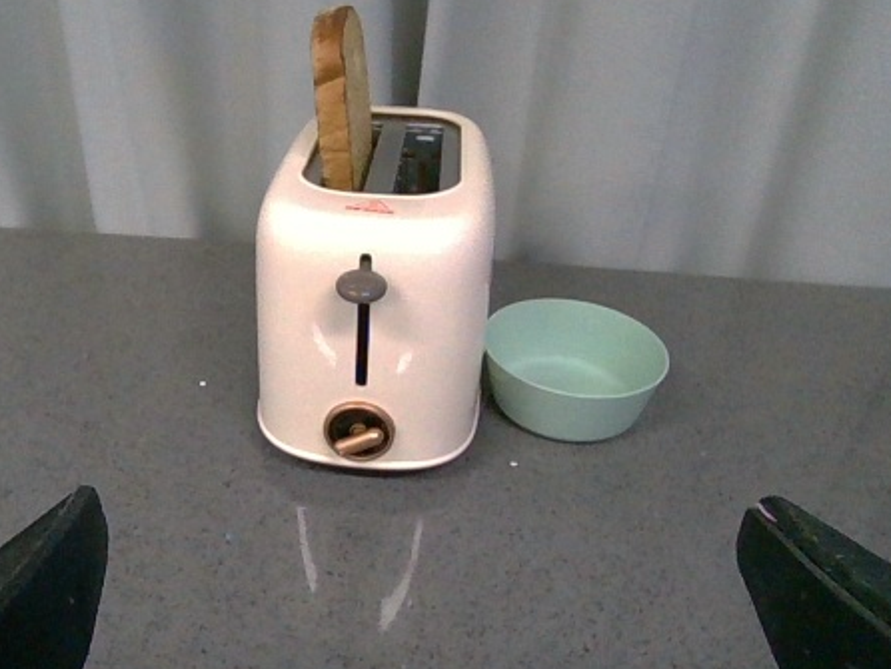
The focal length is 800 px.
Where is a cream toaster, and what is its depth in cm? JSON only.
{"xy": [374, 276], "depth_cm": 37.5}
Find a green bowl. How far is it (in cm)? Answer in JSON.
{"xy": [574, 366], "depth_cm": 57.5}
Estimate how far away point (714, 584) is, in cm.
40.8
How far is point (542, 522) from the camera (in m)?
0.445
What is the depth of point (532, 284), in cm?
71.2
